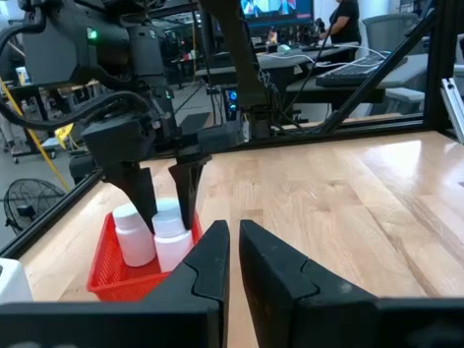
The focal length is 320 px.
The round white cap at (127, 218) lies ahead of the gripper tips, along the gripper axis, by 8.9 in.
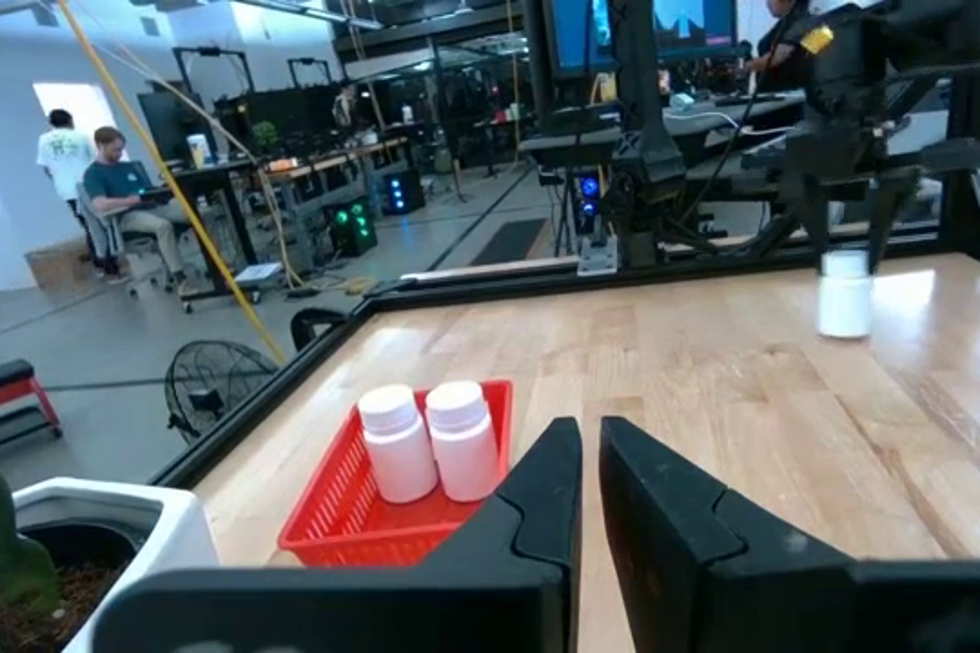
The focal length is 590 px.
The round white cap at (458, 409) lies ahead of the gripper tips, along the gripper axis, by 8.8 in.
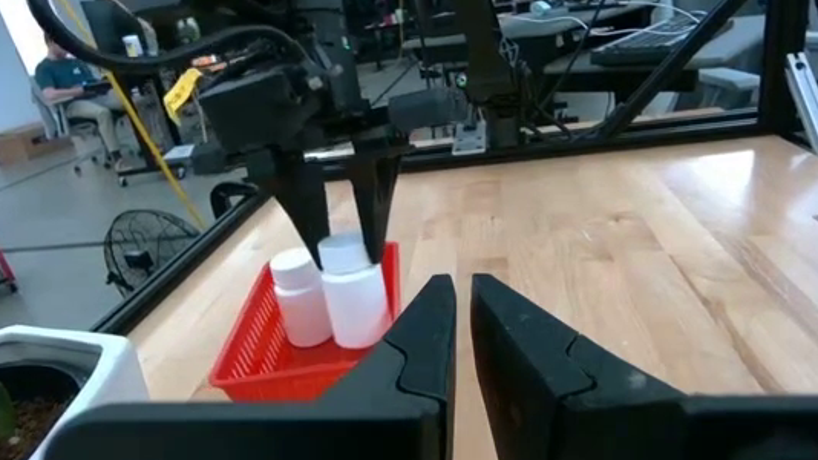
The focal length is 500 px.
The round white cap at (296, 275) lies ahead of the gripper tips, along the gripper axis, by 8.9 in.
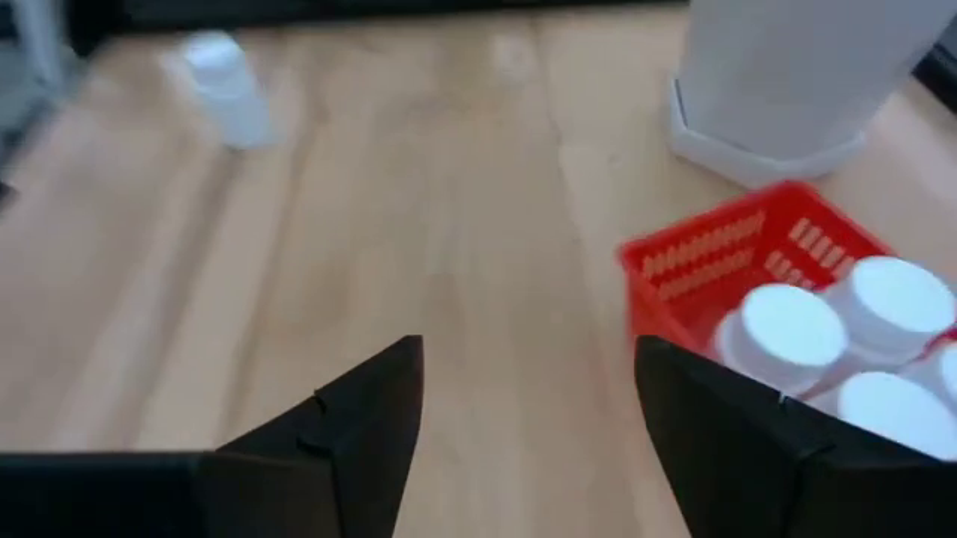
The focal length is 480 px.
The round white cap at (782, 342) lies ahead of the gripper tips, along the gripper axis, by 2.2 in.
